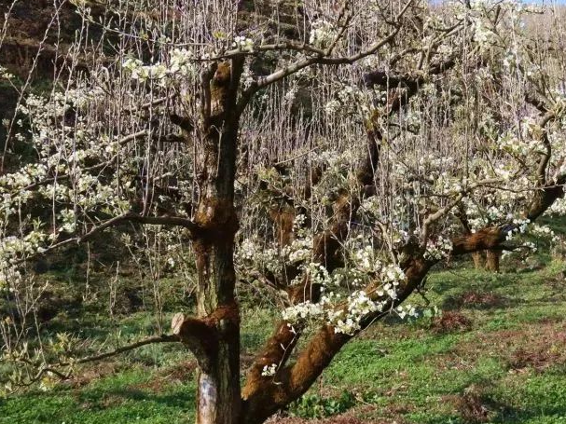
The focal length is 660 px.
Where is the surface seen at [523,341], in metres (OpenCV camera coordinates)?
(4.79, 2.58, 12.78)

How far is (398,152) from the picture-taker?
854cm

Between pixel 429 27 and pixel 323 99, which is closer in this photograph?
pixel 429 27

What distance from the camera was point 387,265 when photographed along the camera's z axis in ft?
23.8

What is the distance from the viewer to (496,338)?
1317 cm

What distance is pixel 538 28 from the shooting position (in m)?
8.96

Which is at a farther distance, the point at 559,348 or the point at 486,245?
the point at 559,348

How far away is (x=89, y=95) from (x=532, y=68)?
5.80 meters

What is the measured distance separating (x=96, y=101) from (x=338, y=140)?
16.7 ft

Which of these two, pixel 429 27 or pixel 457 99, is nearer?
pixel 429 27

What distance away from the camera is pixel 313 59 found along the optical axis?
624 centimetres

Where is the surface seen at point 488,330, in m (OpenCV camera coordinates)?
(4.43, 2.56, 13.93)

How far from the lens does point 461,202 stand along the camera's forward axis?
23.5ft

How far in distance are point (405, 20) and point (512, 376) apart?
6067 mm

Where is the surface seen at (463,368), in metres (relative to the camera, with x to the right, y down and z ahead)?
(3.21, 2.78, 11.50)

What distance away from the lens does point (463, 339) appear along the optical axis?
13363 mm

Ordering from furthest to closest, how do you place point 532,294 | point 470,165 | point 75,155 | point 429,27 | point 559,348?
point 532,294
point 559,348
point 429,27
point 470,165
point 75,155

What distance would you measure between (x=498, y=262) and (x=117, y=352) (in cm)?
1612

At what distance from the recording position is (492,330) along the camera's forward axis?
13.9m

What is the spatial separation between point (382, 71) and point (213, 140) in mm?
4379

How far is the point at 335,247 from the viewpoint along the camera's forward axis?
34.3 ft

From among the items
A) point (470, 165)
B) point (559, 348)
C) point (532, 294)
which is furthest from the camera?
point (532, 294)

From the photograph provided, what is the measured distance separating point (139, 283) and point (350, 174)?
11.3 meters
